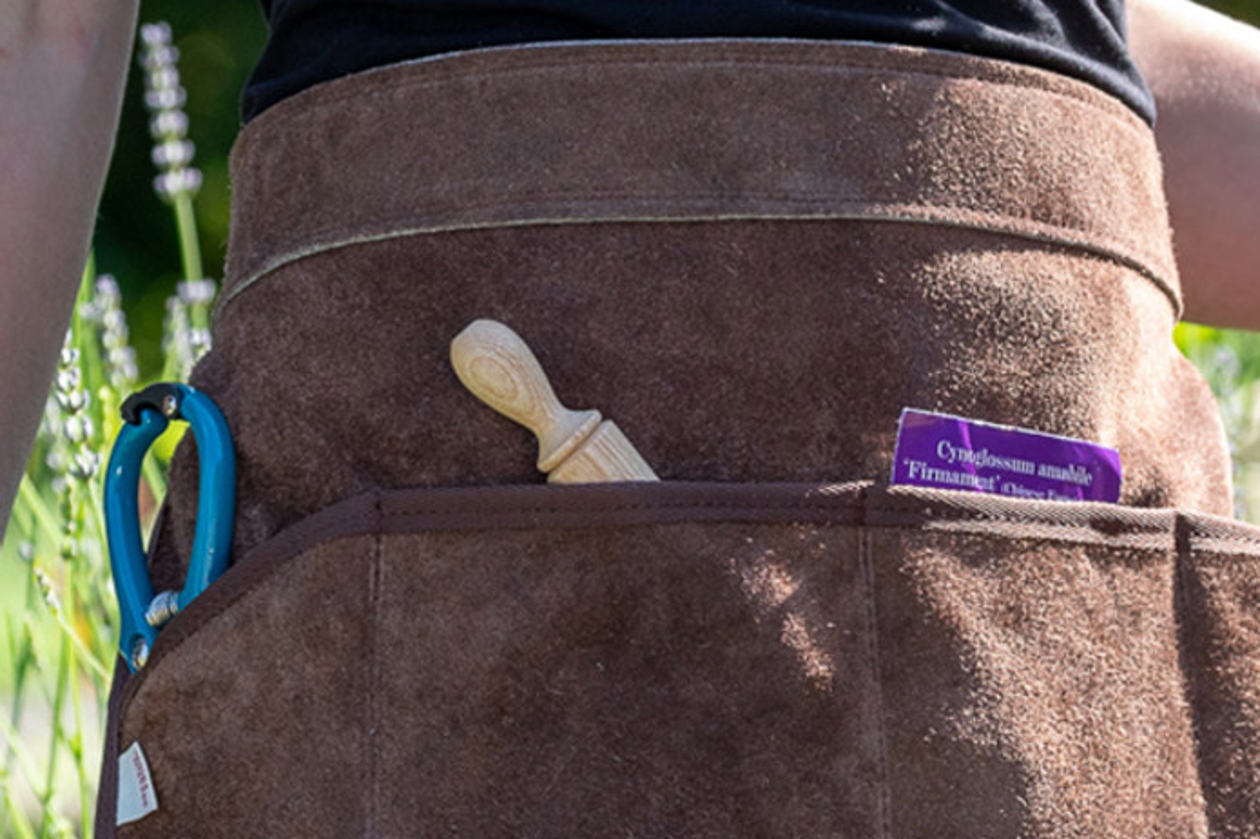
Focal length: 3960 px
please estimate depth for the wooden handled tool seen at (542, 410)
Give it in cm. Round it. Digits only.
132
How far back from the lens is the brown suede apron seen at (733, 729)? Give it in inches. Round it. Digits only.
52
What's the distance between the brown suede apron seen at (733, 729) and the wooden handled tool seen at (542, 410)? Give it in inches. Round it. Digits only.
5
